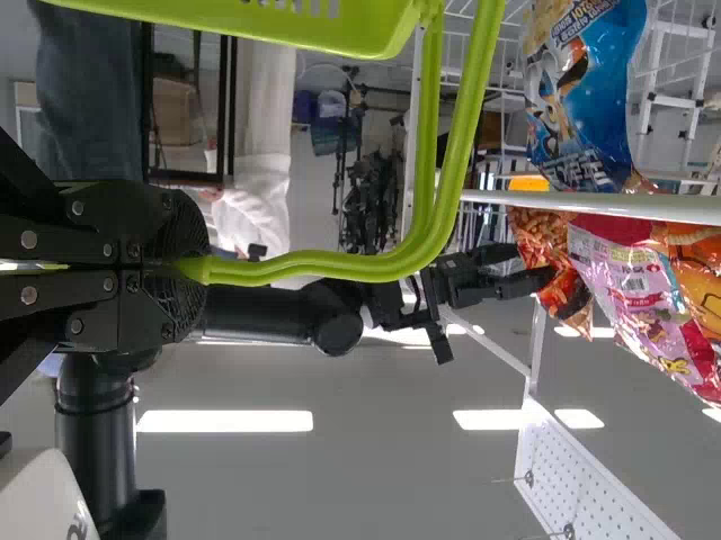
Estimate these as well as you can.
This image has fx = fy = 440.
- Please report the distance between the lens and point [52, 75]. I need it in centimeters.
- about 97.9 centimeters
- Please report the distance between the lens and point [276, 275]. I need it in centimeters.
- about 19.2 centimeters
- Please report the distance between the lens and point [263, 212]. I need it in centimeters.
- about 145.5 centimeters
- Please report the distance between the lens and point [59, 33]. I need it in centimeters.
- about 96.7 centimeters
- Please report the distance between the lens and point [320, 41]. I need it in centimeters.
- about 27.1 centimeters
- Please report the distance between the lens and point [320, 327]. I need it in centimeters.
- about 49.5 centimeters
